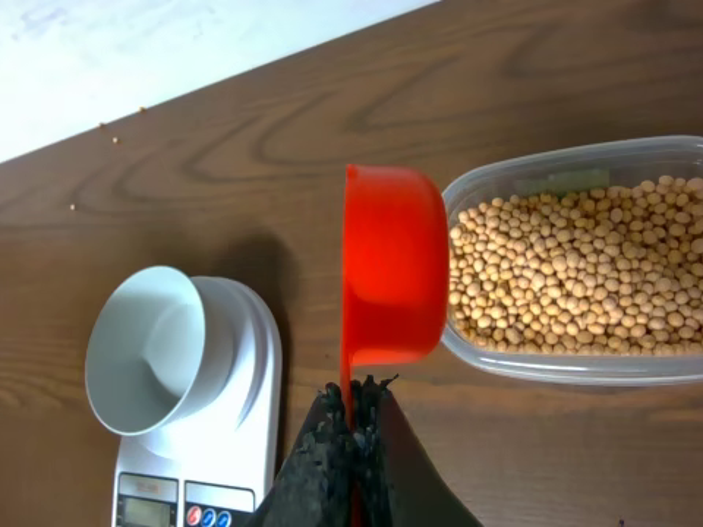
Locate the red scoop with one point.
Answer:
(393, 264)

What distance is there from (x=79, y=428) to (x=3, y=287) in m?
0.265

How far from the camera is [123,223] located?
526 millimetres

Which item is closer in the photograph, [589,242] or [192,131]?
[589,242]

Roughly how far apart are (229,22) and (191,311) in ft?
0.907

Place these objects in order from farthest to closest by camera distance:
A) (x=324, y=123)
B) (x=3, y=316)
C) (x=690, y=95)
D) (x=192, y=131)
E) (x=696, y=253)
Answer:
(x=3, y=316), (x=192, y=131), (x=324, y=123), (x=690, y=95), (x=696, y=253)

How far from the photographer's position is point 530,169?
26.6 centimetres

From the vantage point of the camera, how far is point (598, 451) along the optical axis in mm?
271

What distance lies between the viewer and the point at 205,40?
46.6 centimetres

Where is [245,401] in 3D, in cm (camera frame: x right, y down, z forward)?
(-7.7, 10.0, 34.1)

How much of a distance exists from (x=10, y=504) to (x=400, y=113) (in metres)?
0.540

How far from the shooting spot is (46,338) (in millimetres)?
525

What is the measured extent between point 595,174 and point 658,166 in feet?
0.095

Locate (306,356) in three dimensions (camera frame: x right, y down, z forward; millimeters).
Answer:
(-35, 72, 371)

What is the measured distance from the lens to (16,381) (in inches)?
20.72

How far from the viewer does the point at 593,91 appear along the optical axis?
1.103 ft

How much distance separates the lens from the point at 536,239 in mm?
266

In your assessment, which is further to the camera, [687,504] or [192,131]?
[192,131]
